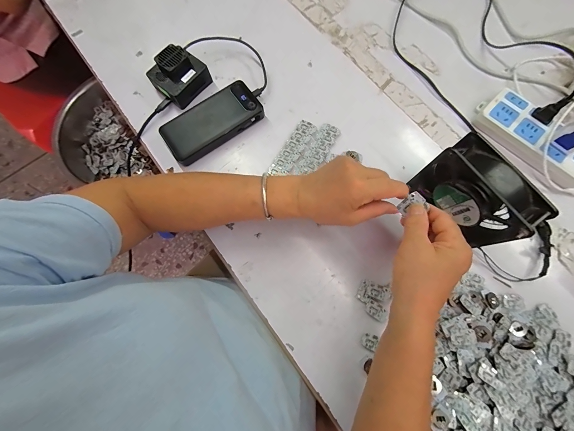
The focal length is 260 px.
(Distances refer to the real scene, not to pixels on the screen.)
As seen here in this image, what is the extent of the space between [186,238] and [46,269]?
995mm

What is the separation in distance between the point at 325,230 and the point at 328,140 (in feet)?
0.48

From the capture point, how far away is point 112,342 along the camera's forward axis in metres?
0.19

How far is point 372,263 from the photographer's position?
353 millimetres

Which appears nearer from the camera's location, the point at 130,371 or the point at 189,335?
the point at 130,371

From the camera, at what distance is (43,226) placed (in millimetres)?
210

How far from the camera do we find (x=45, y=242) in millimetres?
205

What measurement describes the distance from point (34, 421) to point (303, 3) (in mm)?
652

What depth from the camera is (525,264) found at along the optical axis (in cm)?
36.2

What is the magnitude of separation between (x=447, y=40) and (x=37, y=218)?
629 mm

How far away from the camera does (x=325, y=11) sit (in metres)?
0.48

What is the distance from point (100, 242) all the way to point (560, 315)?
0.56m

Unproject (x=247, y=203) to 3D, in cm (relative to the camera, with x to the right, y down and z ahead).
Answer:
(-4.5, -1.3, 29.6)

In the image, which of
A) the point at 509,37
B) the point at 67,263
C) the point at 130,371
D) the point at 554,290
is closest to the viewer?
the point at 130,371

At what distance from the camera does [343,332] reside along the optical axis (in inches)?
13.39

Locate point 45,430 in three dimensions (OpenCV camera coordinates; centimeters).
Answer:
(-14.1, 12.5, 14.9)

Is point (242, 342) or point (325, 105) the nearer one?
point (242, 342)

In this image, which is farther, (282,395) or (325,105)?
(325,105)

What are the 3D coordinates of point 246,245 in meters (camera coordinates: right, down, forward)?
(-0.059, 0.044, 0.375)

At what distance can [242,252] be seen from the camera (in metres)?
0.37

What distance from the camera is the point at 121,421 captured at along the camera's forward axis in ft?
0.57

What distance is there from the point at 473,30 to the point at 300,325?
581mm

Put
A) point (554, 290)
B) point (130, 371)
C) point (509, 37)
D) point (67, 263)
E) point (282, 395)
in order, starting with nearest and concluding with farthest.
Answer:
1. point (130, 371)
2. point (67, 263)
3. point (282, 395)
4. point (554, 290)
5. point (509, 37)
